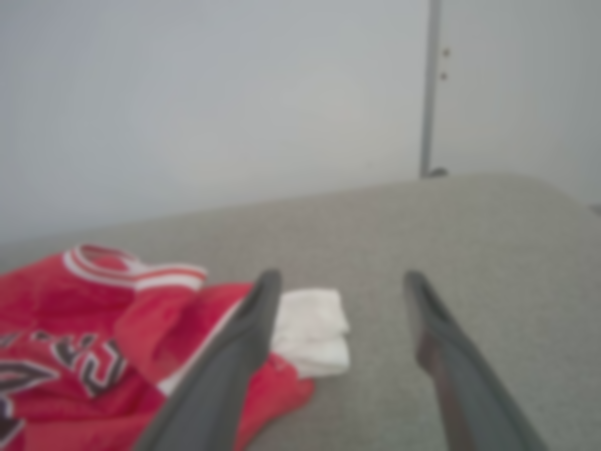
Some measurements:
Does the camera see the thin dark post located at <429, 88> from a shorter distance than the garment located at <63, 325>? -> no
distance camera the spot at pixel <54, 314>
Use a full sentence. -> The distance between the camera and the spot at pixel <54, 314> comes out to 27.3 centimetres.
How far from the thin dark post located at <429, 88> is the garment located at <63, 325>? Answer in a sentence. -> The distance separating the garment located at <63, 325> and the thin dark post located at <429, 88> is roughly 58.3 centimetres.
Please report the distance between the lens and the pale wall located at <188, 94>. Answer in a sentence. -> The distance from the camera to the pale wall located at <188, 94> is 50.1 centimetres.
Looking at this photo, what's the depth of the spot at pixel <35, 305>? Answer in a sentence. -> From where the picture was taken, the spot at pixel <35, 305> is about 27.3 centimetres away.
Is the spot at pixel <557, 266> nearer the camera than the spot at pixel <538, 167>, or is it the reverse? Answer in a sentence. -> Checking the spot at pixel <557, 266> against the spot at pixel <538, 167>, the one with less depth is the spot at pixel <557, 266>.
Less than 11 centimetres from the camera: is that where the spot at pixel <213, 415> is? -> yes
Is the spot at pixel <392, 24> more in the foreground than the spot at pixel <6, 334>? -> no
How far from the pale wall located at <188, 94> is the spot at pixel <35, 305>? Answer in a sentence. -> The distance from the spot at pixel <35, 305> to the pale wall located at <188, 94> is 35.4 centimetres.
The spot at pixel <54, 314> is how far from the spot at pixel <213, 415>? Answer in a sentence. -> The spot at pixel <213, 415> and the spot at pixel <54, 314> sit about 27.7 centimetres from each other.
